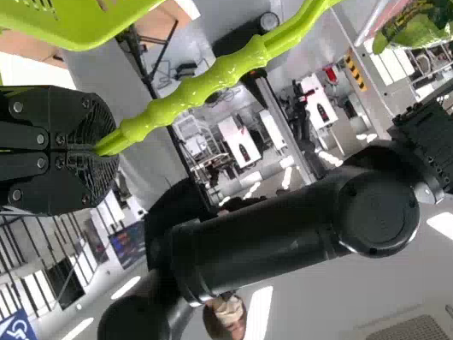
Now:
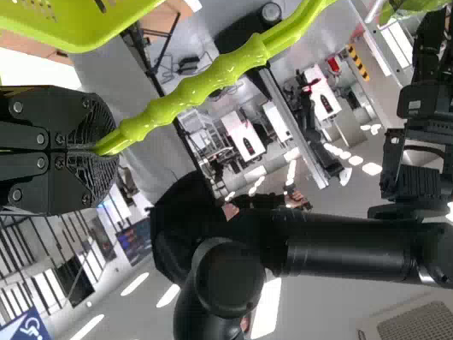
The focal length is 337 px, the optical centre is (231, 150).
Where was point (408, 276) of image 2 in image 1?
moved
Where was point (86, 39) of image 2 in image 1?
moved
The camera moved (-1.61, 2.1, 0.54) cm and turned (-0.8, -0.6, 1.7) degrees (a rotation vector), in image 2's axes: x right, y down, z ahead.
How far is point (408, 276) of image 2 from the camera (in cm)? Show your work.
Match in image 1: it moved, so can't triangulate
Estimated depth ≈ 41.0 cm
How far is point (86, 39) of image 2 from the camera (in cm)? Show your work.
Match in image 1: it moved, so can't triangulate
Estimated depth ≈ 36.2 cm
